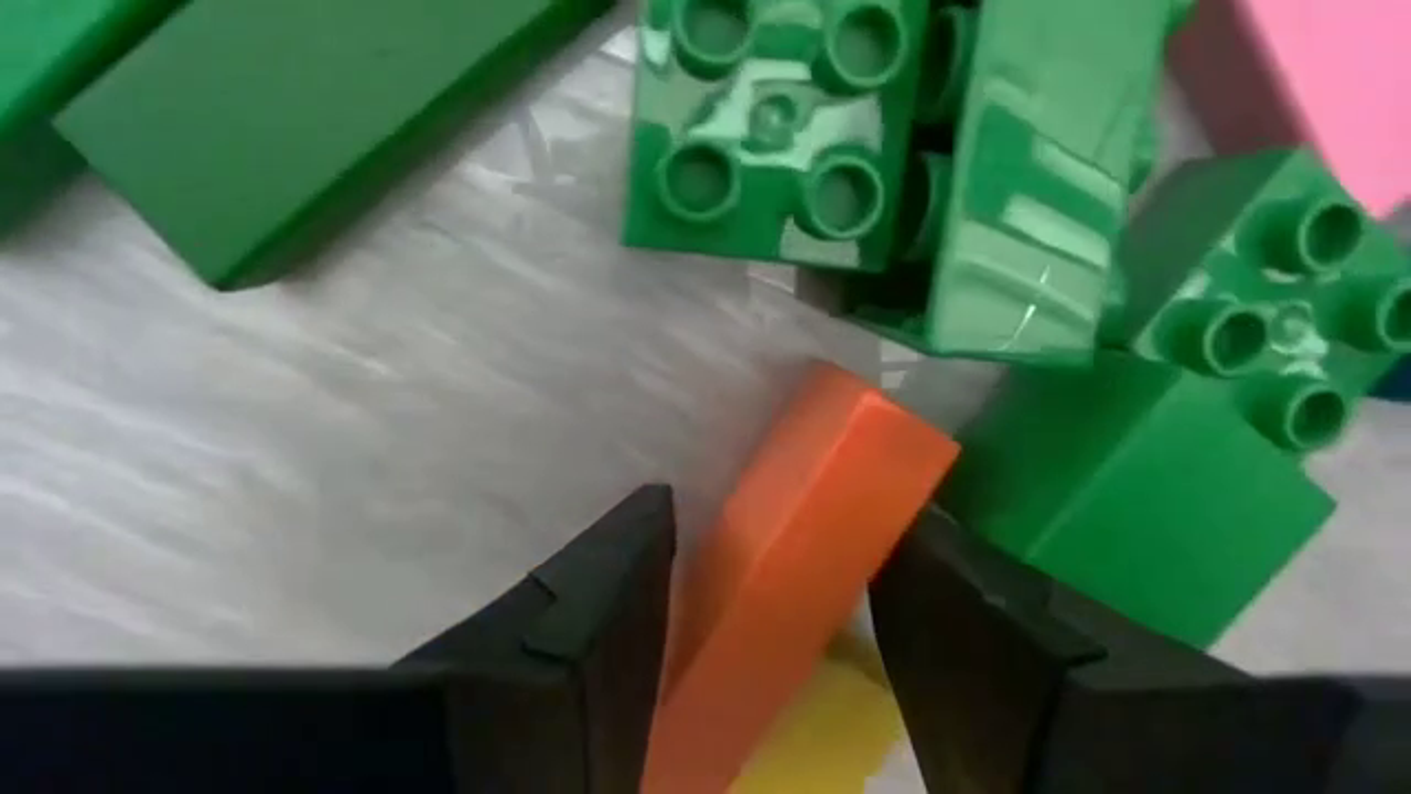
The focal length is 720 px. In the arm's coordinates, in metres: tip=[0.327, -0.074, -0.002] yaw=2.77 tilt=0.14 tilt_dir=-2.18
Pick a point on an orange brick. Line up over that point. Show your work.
Orange brick: at (805, 541)
Spot straight below the gripper: (774, 519)
Offset right in the image: about 0.001 m
Offset up in the image: about 0.006 m (measured in the arm's xy plane; from this camera angle, the point appears below the landing spot)
Image right, in the arm's axes = (cos(yaw), sin(yaw)) = (cos(2.77), sin(2.77)) = (-0.932, 0.363)
Image up, in the arm's axes = (-sin(yaw), cos(yaw)) = (-0.363, -0.932)
Move = offset right * image right + offset up * image up = 0.001 * (-0.932, 0.363) + 0.006 * (-0.363, -0.932) = (-0.003, -0.005) m
Target = tip + move = (0.327, -0.074) + (-0.003, -0.005) = (0.324, -0.079) m
Distance to move = sqrt((-0.003)^2 + (-0.005)^2) = 0.006 m
Lined up before moving (within 0.02 m)? 0.006 < 0.02, so yes
